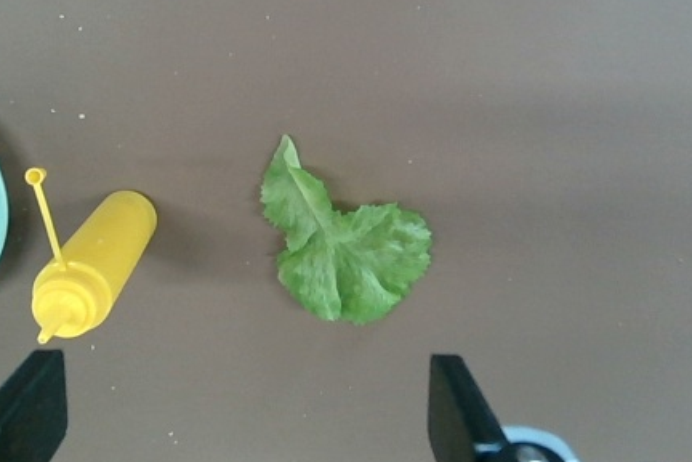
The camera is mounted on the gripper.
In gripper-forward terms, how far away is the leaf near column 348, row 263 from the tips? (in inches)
Something like 13.1 in.
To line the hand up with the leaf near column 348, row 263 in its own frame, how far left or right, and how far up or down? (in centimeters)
Move the gripper 5.8 cm right and 7.8 cm down.
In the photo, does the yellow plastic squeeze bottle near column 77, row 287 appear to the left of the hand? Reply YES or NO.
YES
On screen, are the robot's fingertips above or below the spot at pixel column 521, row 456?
In the camera image, the robot's fingertips are above the spot at pixel column 521, row 456.
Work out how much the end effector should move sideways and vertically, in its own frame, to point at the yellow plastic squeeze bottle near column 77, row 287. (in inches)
Go 4.4 in left and 1.8 in down.
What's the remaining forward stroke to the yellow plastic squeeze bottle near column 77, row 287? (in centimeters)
About 19.0 cm along the axis.
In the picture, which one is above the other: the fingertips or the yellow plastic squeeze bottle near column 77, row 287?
In the picture, the yellow plastic squeeze bottle near column 77, row 287 is above the fingertips.
